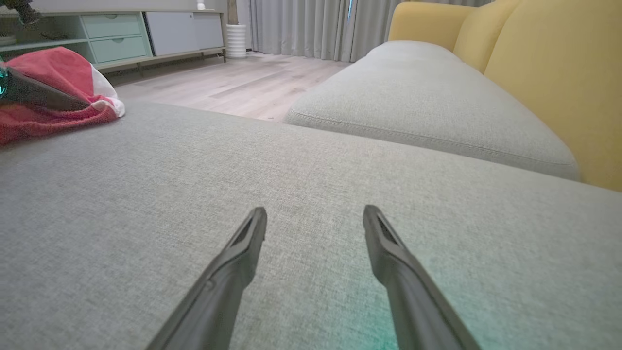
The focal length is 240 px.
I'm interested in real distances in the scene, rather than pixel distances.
Prompt: What's the as-the-crow-flies distance from point (x=522, y=69) to point (x=519, y=316)? Roughly is fine.
Response: 98 centimeters

Prompt: What's the as-the-crow-flies distance from point (x=481, y=156) to point (x=59, y=40)? Roughly is fine.
Response: 240 centimeters

Prompt: What's the as-the-crow-flies distance from point (x=457, y=253) to point (x=99, y=108)? Roughly is fine.
Response: 36 centimeters

Prompt: From this vantage point, how far off is point (x=522, y=69)? Roughly is fine.
Response: 74 centimeters

Prompt: What's the distance from my viewpoint to point (x=457, y=253)? Roughly is fine.
Response: 13 centimeters

Prompt: Is point (x=99, y=108) or is point (x=59, y=40) the farther one from the camera?
Response: point (x=59, y=40)

